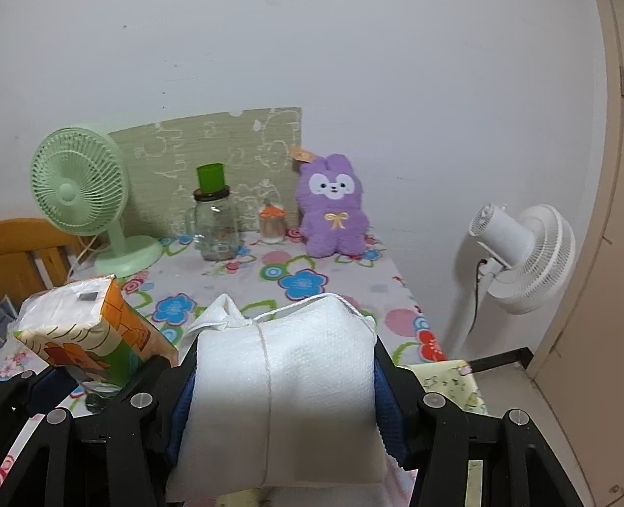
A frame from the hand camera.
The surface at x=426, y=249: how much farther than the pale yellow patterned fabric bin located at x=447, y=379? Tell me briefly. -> It's 55.2 centimeters deeper.
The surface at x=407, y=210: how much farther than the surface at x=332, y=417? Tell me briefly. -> It's 65.0 centimeters deeper.
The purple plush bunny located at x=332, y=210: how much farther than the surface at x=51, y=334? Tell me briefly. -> It's 50.0 centimeters deeper.
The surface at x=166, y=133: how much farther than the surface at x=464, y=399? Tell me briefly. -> It's 37.3 centimeters deeper.
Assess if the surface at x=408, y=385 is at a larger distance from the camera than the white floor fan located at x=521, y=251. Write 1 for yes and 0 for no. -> 0
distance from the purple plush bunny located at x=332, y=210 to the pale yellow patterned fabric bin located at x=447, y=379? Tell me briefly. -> Just about 40.1 centimeters.
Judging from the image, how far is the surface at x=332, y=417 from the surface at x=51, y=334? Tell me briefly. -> 10.4 centimeters
